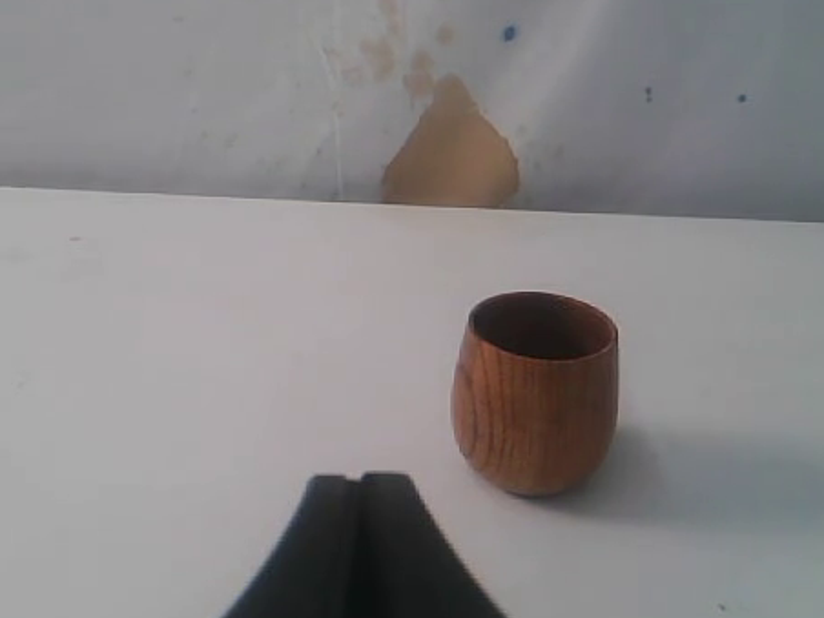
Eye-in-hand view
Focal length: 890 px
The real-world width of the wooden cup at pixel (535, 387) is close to 72 millimeters.
